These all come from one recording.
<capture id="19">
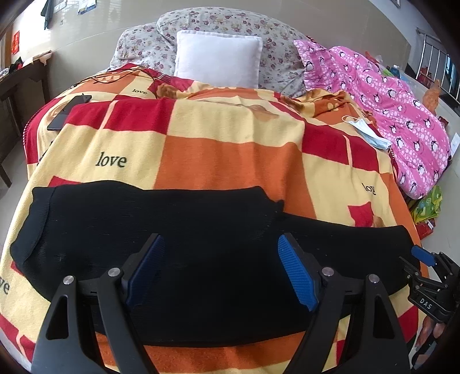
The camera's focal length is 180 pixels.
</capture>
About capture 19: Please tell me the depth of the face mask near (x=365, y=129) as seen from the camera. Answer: 422 mm
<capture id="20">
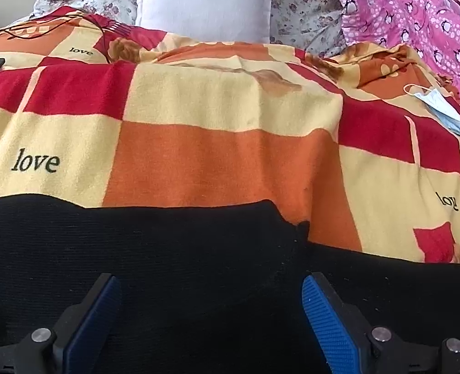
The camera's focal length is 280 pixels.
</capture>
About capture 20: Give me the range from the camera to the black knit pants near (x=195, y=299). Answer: 143 mm
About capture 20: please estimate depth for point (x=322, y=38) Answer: 801 mm
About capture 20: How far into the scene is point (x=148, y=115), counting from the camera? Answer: 256 mm
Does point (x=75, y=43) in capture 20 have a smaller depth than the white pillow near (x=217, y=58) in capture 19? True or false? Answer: True
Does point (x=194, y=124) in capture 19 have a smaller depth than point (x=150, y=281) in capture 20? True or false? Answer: False
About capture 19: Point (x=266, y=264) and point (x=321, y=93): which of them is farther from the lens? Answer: Point (x=321, y=93)
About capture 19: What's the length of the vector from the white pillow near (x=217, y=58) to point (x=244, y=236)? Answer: 735 mm
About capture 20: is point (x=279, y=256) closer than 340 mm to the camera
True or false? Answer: True
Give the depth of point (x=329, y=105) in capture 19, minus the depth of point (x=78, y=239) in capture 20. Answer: 434 mm
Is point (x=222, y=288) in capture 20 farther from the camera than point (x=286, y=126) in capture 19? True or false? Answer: False
